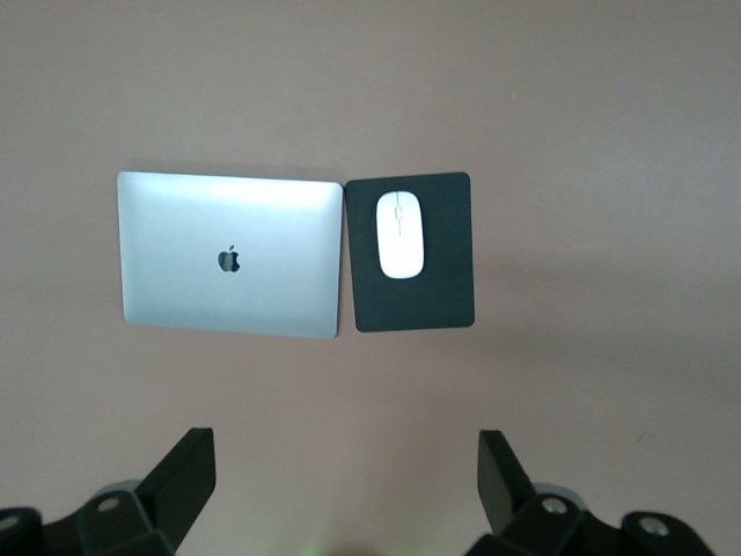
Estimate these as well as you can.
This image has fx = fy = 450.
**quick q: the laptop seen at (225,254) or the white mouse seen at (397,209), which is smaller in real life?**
The white mouse

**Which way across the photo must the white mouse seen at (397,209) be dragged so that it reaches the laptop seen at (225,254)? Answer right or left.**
Left

